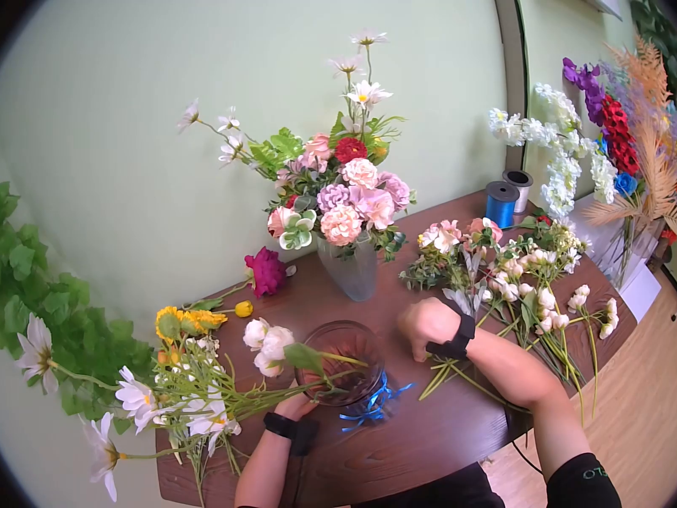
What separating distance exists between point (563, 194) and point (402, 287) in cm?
48.4

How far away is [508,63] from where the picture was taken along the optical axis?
1.444ft

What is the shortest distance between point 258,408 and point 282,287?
0.478 metres

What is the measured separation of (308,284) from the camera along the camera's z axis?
641mm

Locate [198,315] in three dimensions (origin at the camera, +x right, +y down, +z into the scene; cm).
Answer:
(-36.0, 15.5, 58.1)

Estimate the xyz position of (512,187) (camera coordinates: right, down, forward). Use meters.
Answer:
(0.427, -0.167, 0.522)

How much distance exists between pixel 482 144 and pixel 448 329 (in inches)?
22.77

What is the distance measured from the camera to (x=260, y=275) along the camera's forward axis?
2.026 feet

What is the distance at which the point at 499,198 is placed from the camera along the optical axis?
0.505m

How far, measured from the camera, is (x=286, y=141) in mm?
376

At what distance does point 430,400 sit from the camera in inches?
14.25

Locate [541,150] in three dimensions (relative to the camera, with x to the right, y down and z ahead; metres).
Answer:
(0.635, -0.334, 0.582)

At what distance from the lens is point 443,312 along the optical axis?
12.57 inches

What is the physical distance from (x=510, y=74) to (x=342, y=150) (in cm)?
59.2

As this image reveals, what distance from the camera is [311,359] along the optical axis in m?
0.222

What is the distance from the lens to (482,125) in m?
0.580
